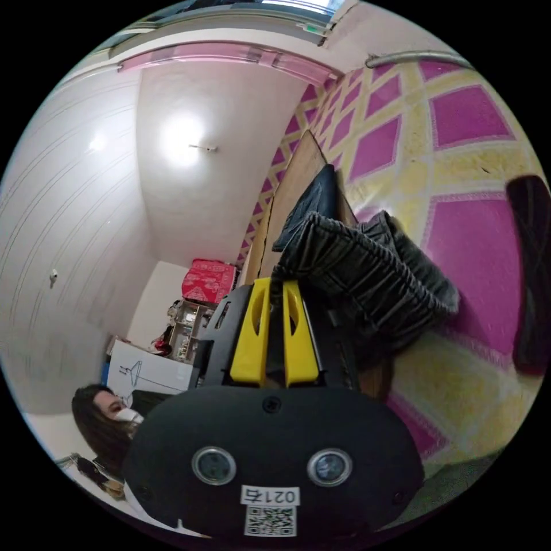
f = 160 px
Looking at this photo, what's the depth of point (147,373)?
=> 2.15 meters.
i need the depth for point (170,224)
=> 2.73 meters.
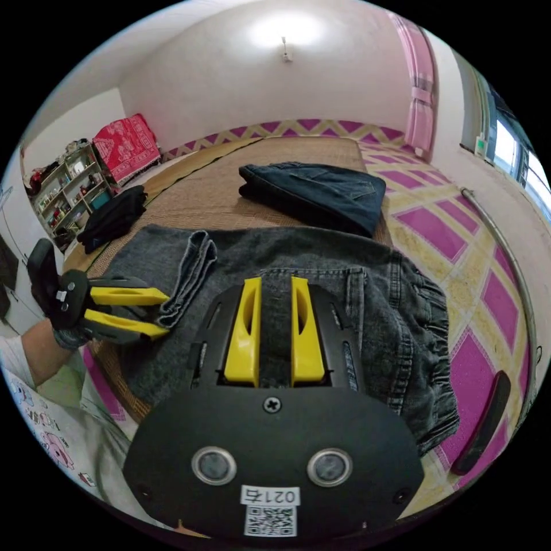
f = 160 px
Looking at this photo, what's the depth of point (341,283)?
=> 0.21 meters.
i need the depth for point (233,242)
=> 0.32 meters.
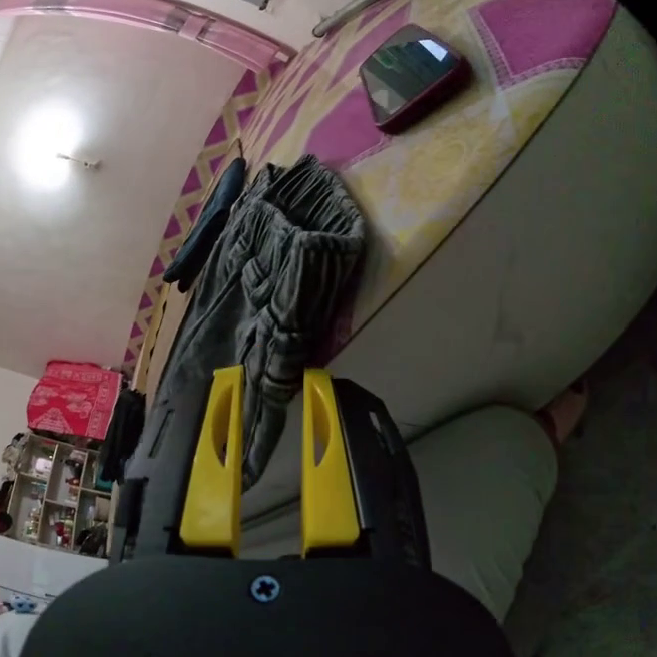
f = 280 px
Looking at this photo, what's the depth of point (67,212)?
=> 1.70 meters.
i need the depth for point (103,166)
=> 1.61 meters.
